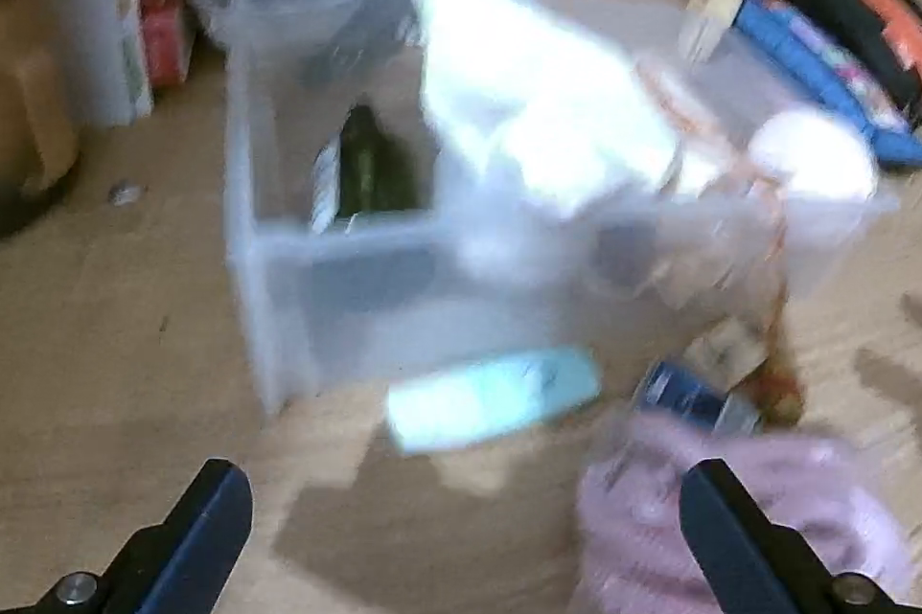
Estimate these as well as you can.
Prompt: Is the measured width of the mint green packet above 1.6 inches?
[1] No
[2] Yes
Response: 1

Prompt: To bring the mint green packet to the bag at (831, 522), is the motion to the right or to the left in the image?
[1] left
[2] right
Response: 2

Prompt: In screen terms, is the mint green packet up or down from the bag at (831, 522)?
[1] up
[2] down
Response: 1

